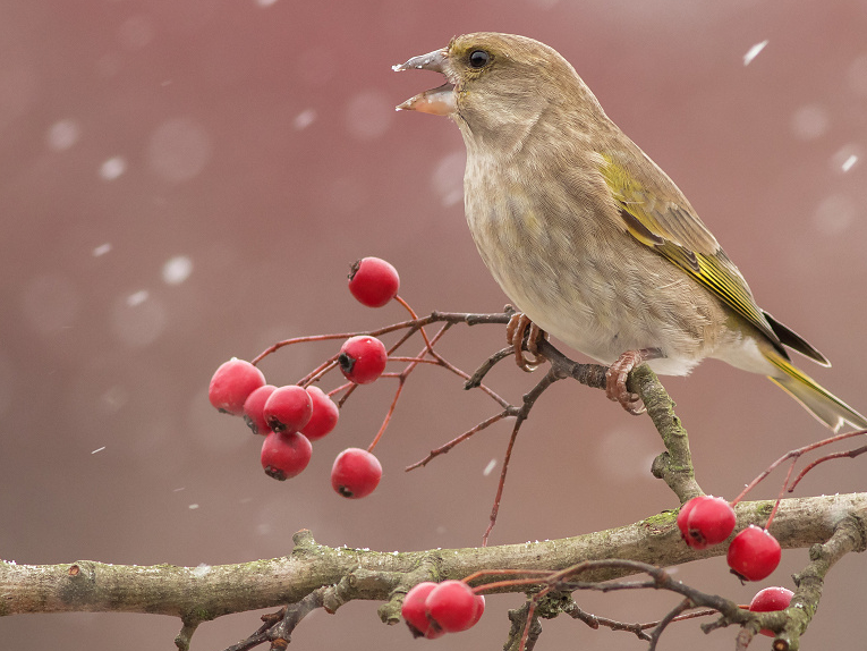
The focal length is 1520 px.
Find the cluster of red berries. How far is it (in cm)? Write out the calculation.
Location: (311, 400)
Opposite edges: (268, 474), (390, 264)
Apparent size = sqrt((390 - 268)^2 + (474 - 264)^2) = 243 px
Actual size: about 5.3 cm
Depth = focal length * actual size / apparent size = 1520 * 5.3 / 243 = 33.2 cm
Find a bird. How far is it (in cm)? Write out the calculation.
Location: (596, 228)
Opposite edges: (430, 52), (838, 432)
Apparent size = sqrt((838 - 430)^2 + (432 - 52)^2) = 558 px
Actual size: about 15.4 cm
Depth = focal length * actual size / apparent size = 1520 * 15.4 / 558 = 41.9 cm
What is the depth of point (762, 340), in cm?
46.9
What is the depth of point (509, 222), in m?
0.409
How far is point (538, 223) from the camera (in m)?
0.409
